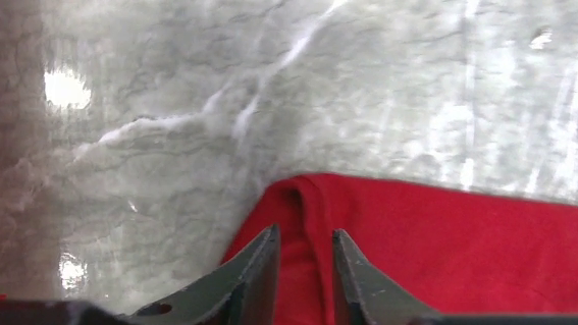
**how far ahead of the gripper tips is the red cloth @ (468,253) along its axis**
around 4.8 cm

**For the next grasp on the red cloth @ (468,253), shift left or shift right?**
right

